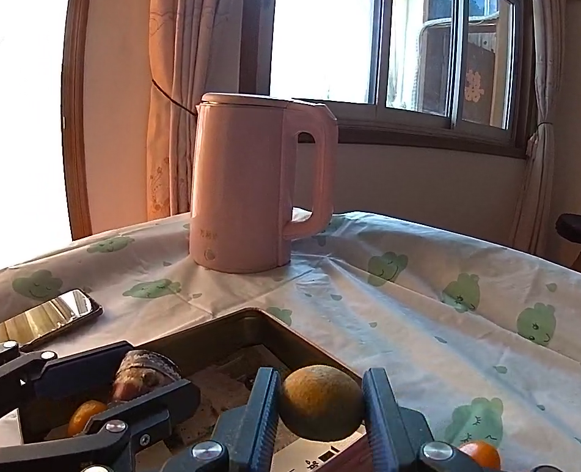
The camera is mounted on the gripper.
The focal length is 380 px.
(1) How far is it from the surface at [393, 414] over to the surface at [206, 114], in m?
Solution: About 0.41 m
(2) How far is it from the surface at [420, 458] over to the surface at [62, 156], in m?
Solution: About 1.18 m
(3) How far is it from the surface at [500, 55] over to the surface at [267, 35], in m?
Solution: About 1.56 m
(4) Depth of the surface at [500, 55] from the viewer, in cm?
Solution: About 183 cm
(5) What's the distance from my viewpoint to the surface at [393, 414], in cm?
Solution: About 9 cm
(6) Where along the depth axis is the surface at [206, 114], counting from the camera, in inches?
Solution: About 17 in
